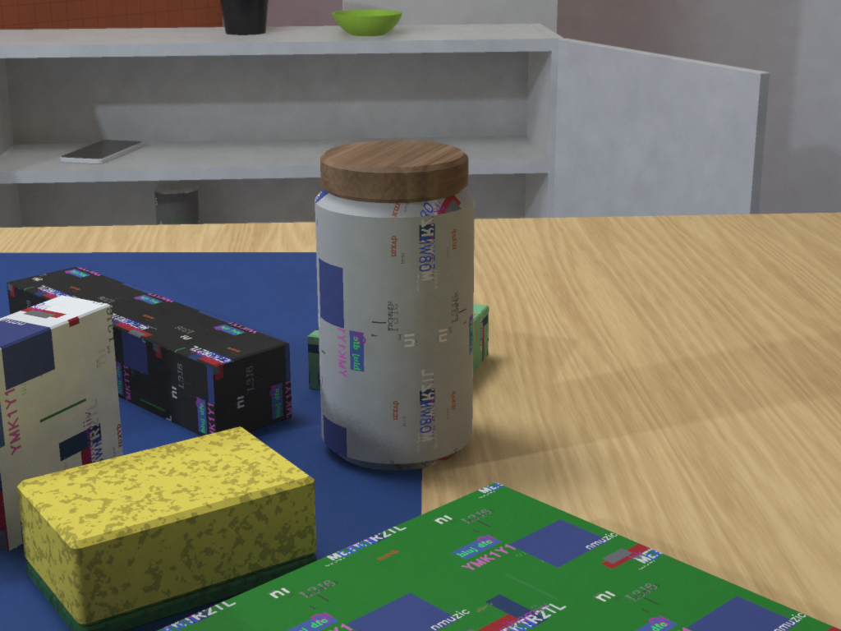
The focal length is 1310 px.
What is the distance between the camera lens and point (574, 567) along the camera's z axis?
444 millimetres

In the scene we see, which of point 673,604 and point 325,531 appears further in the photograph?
point 325,531

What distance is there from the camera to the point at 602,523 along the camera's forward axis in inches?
20.85

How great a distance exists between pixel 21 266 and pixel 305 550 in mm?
478

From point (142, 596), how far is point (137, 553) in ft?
0.055

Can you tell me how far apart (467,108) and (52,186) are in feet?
2.212

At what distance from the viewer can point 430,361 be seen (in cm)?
55.9

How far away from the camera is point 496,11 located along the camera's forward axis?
2206 mm

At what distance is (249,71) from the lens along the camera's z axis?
2053 millimetres

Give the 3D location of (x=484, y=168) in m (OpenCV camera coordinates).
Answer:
(0.094, -0.215, 1.917)

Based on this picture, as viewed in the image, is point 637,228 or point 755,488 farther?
point 637,228

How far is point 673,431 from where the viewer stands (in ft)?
2.029

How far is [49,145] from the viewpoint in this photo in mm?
2048

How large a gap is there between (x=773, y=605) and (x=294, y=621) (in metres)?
0.153

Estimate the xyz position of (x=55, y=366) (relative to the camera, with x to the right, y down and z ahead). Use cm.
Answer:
(-14.4, 2.0, 51.5)

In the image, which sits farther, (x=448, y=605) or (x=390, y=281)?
(x=390, y=281)

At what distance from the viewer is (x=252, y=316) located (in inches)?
30.90
